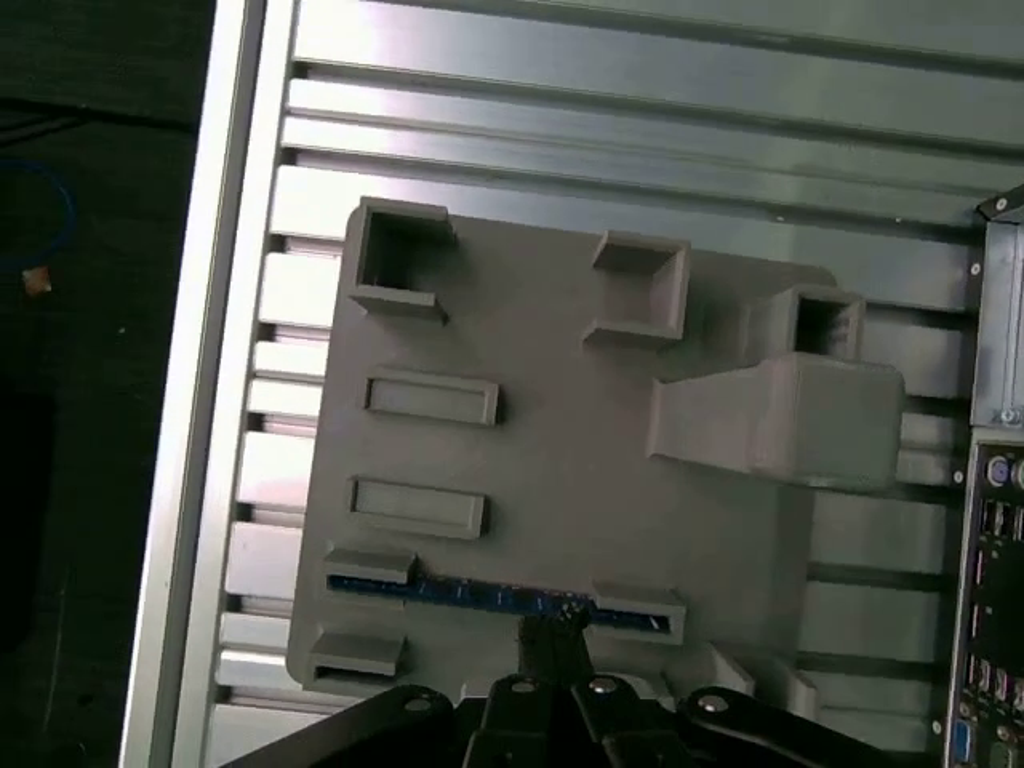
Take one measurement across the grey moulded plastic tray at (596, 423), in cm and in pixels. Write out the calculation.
Physical size ≈ 21.6 cm
Edges: (317, 440), (811, 510)
Size in the image = √((811 - 317)² + (510 - 440)²) = 499 px
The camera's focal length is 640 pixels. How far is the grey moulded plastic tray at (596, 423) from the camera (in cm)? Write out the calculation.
Depth = focal length × physical size / size in the image = 640 × 21.6 / 499 = 27.7 cm
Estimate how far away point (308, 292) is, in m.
0.278
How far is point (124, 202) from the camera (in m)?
1.065
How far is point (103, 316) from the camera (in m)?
1.055
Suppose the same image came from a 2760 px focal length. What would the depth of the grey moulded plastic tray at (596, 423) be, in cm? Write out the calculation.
Depth = focal length × physical size / size in the image = 2760 × 21.6 / 499 = 119.5 cm
